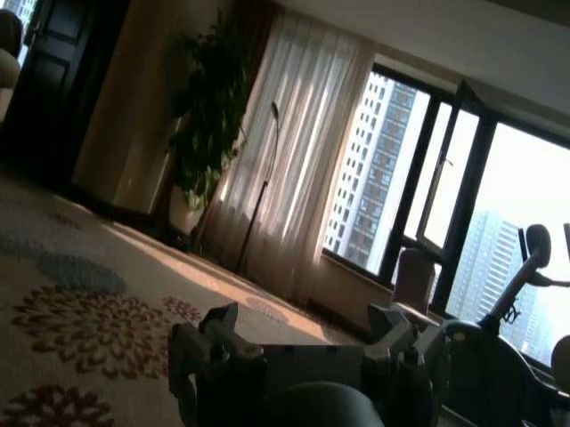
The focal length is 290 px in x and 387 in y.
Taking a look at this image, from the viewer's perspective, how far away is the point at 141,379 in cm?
86.2

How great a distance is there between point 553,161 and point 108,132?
445.3 centimetres

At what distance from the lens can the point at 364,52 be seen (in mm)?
3245

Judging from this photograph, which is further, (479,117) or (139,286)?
(479,117)

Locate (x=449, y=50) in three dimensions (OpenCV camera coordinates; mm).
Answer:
(1532, -1188, 2730)

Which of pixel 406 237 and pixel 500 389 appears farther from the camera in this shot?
pixel 406 237

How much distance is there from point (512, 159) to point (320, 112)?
2.142m

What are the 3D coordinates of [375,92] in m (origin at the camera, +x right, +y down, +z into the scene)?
(1.036, -1.113, 3.432)

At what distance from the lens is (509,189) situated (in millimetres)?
3104

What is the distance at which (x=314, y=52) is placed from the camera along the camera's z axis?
336.6 cm

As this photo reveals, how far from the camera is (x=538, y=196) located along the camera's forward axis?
9.990 ft

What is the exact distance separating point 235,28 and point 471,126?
9.223ft

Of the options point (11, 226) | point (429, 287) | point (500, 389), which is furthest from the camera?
point (429, 287)

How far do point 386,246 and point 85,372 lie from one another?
2930mm

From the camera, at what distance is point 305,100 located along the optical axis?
3.318 metres

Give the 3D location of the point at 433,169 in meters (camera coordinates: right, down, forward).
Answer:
(1.633, -0.398, 3.242)

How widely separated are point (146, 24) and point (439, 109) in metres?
3.108

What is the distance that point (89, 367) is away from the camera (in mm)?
807

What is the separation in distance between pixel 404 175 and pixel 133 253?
9.074 ft

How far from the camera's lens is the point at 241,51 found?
8.555 feet

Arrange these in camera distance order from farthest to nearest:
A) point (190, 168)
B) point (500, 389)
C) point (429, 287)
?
point (429, 287) → point (190, 168) → point (500, 389)

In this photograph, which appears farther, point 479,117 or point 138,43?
point 479,117

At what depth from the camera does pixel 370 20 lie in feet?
9.534
